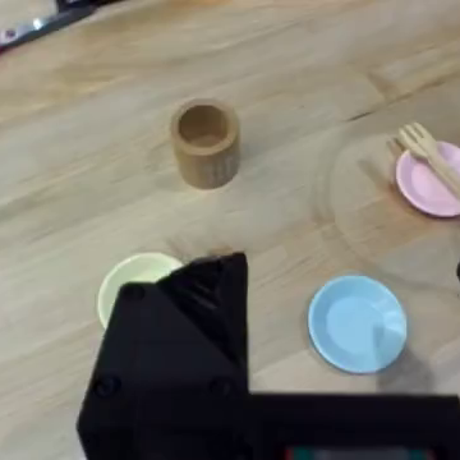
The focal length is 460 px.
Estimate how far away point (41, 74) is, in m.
0.478
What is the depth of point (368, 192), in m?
0.432
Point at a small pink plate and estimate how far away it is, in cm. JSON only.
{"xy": [424, 191], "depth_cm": 43.0}
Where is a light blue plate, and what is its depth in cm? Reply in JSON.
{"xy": [357, 318], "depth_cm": 38.0}
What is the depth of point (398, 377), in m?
0.367
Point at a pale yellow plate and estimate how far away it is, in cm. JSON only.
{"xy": [146, 267], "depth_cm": 39.1}
